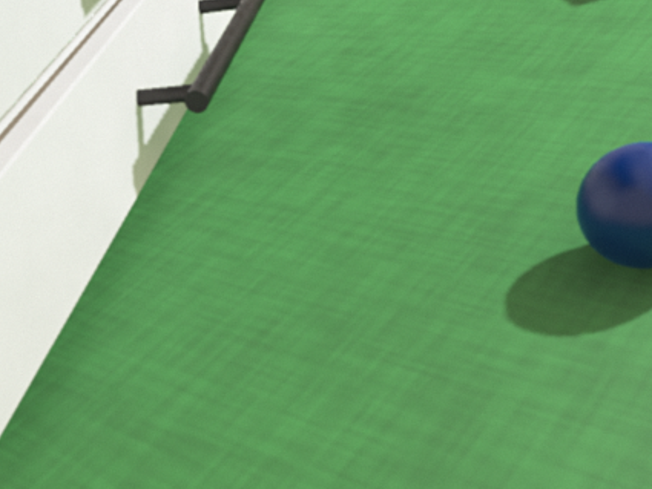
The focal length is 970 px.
From the viewpoint of this photo, the ball at pixel (x=645, y=204) is 324 millimetres away.
Of the two, pixel (x=97, y=62) and pixel (x=240, y=28), the farther is pixel (x=240, y=28).
From the viewpoint of this photo, pixel (x=620, y=270) is 352 millimetres away.
Pixel (x=174, y=0) sits 482 millimetres from the camera.
Comparing how far pixel (x=60, y=299) and pixel (x=112, y=255) are from the camera, the farther is pixel (x=112, y=255).
Pixel (x=556, y=117) lies at roughly 453 millimetres from the camera.
